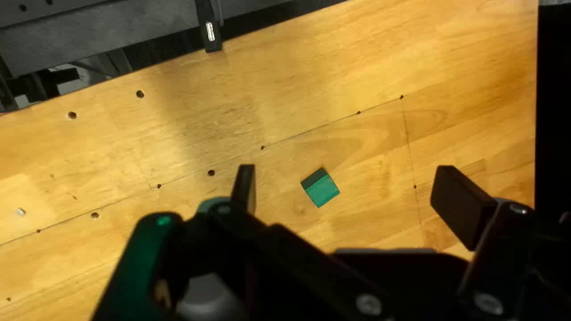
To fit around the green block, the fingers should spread four centimetres.
